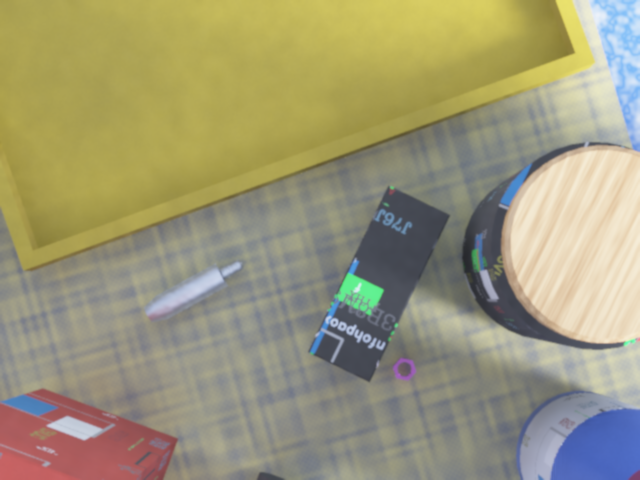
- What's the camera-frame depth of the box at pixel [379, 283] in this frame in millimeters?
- About 626 mm
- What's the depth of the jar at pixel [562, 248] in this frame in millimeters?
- About 549 mm
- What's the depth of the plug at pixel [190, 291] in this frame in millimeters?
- About 691 mm
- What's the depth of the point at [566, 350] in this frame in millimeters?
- About 700 mm
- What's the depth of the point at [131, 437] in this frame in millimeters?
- About 647 mm
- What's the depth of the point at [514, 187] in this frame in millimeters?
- About 568 mm
